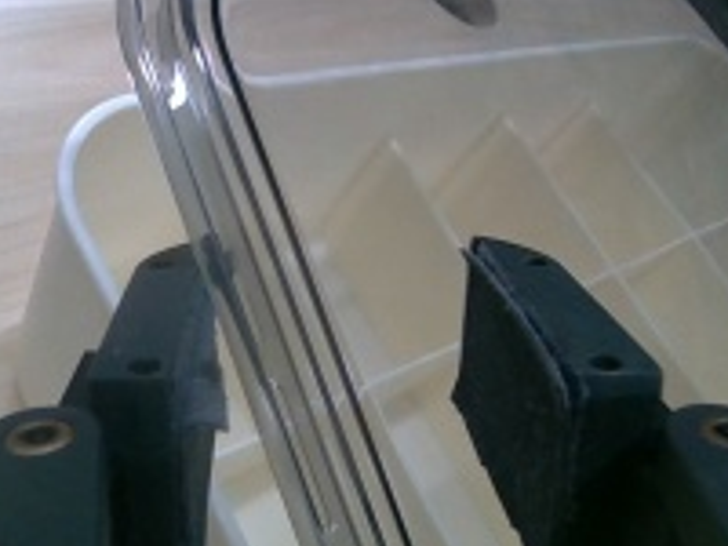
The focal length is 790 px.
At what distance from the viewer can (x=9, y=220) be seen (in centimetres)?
20.8

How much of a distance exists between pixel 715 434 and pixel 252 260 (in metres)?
0.051

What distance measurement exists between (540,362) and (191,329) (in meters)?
0.036

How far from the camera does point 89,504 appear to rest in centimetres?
5.9

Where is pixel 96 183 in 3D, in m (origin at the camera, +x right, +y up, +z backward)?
(-0.051, 0.017, -0.144)

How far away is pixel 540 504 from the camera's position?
0.081 metres

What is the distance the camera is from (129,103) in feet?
0.466

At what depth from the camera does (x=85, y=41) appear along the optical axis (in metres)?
0.257

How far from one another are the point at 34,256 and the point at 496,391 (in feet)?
0.521

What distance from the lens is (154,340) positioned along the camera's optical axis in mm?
79

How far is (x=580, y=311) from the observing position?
84mm

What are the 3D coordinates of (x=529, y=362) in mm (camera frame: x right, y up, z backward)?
(16, -9, -81)

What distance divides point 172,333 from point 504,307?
0.035 metres

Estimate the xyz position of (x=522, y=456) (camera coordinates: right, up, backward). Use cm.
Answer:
(1.6, -1.9, -8.4)

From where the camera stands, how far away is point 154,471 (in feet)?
0.240

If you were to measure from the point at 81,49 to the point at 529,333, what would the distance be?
0.726 feet

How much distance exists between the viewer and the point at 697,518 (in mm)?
64

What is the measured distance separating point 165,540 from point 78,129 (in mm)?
88
